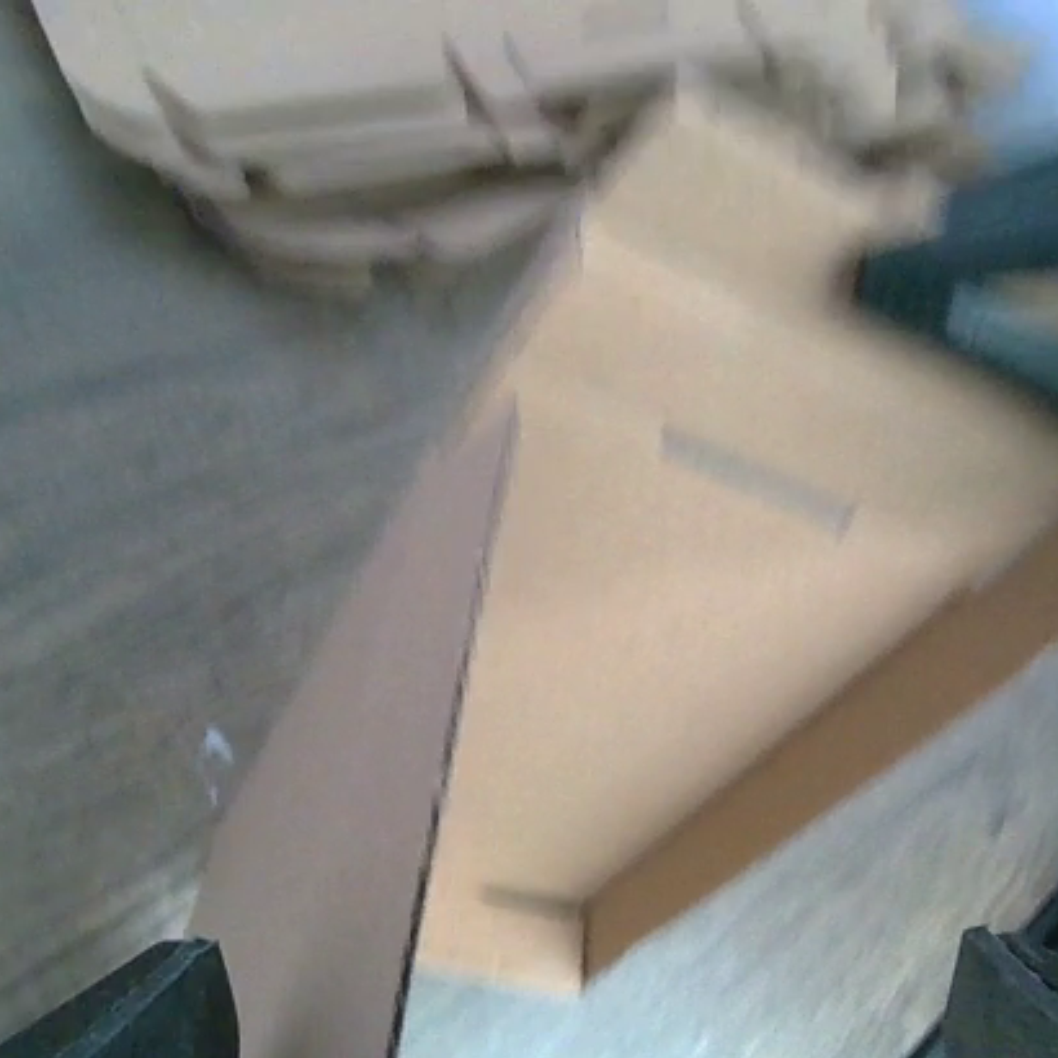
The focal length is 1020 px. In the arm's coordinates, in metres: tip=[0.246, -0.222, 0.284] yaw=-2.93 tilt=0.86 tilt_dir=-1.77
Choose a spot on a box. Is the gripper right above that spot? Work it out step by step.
Box: at (726, 540)
Spot straight below the gripper: (243, 988)
Offset right in the picture ≈ 0.070 m
Offset up in the picture ≈ 0.092 m
Picture right, in the arm's axes = (cos(yaw), sin(yaw)) = (cos(-2.93), sin(-2.93)) = (-0.978, -0.210)
Picture up, in the arm's axes = (-sin(yaw), cos(yaw)) = (0.210, -0.978)
Move = offset right × picture right + offset up × picture up = 0.070 × (-0.978, -0.210) + 0.092 × (0.210, -0.978) = (-0.049, -0.105) m
New position = tip + move = (0.246, -0.222) + (-0.049, -0.105) = (0.197, -0.327) m
Distance to move = √((-0.049)² + (-0.105)²) = 0.116 m
Lined up (within 0.02 m)? 0.116 ≥ 0.02, so no
